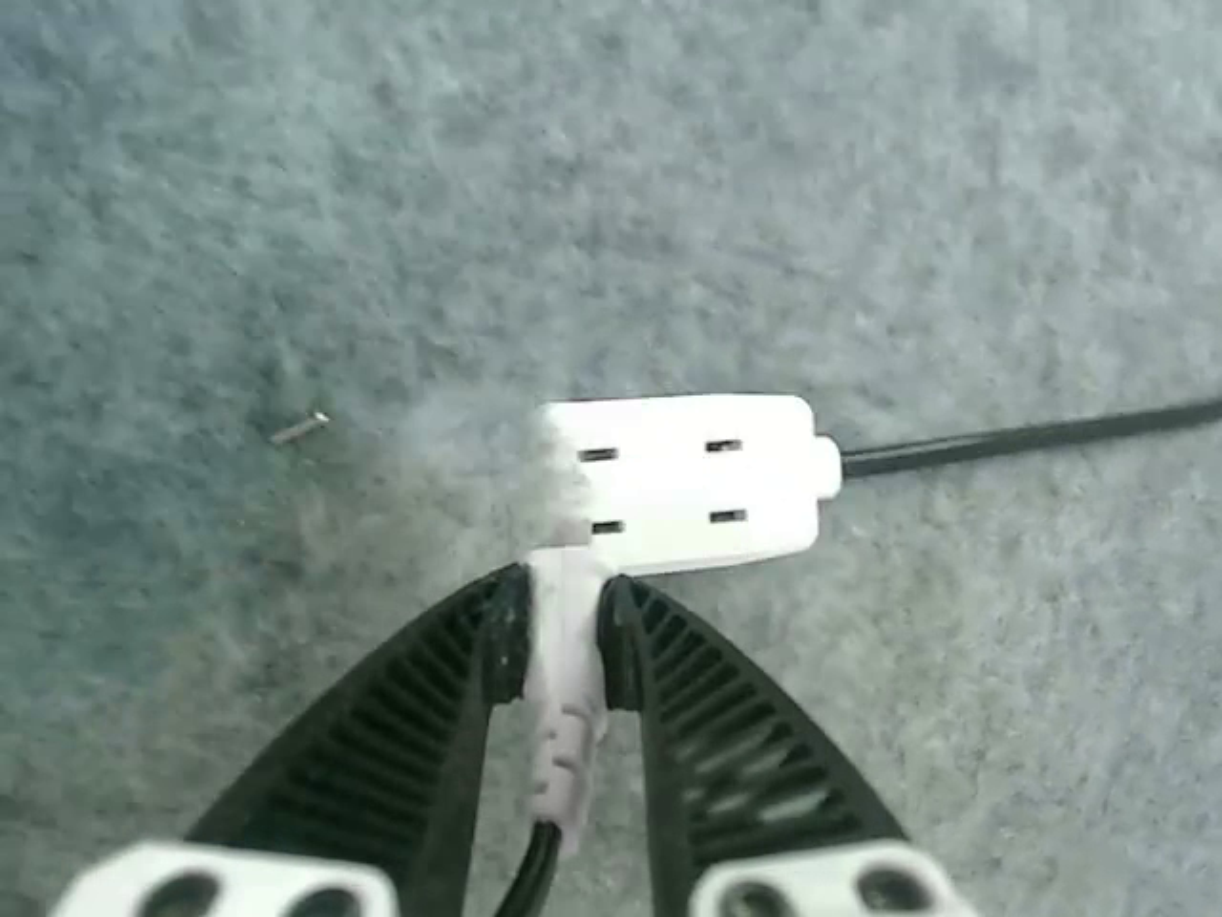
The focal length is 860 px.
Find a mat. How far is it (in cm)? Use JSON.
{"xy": [953, 191], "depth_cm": 17.3}
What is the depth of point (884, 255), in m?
0.171
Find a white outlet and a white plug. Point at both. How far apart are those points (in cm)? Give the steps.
White outlet: pixel (695, 482), depth ≈ 14.7 cm
White plug: pixel (566, 707), depth ≈ 12.3 cm
Gap across the image ≈ 3.8 cm
Depth gap = 14.7 − 12.3 = 2.4 cm
Straight-line distance = √(gap across the image² + depth gap²) = √(3.8² + 2.4²) = 4.5 cm
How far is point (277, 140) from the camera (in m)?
0.136
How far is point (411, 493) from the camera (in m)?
0.152
